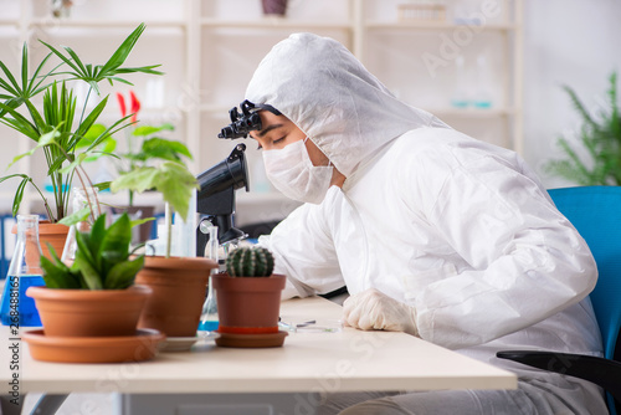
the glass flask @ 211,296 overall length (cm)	14
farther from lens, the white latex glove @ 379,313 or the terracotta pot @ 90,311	white latex glove
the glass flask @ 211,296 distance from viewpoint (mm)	1477
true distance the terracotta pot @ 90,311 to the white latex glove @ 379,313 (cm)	44
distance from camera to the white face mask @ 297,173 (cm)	197
